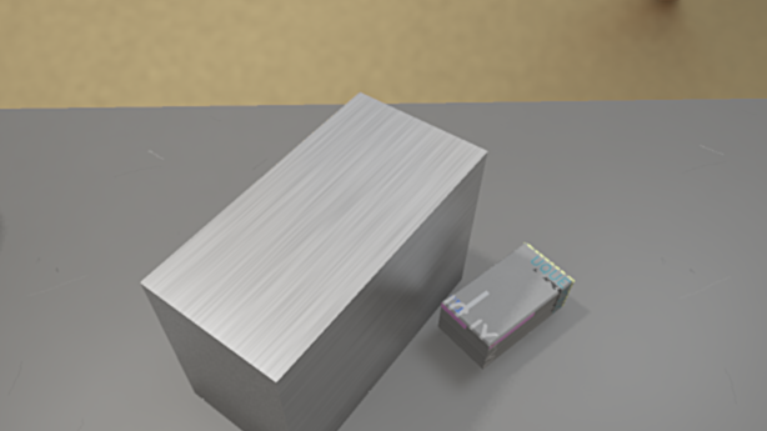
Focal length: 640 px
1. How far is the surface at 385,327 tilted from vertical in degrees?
0 degrees.
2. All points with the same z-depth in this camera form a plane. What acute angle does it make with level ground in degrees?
42 degrees.
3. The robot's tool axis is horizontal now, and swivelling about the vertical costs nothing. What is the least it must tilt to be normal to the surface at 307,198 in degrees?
90 degrees.
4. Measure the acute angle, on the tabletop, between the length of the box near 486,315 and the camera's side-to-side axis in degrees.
41 degrees.
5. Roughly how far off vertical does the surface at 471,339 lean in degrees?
1 degree.
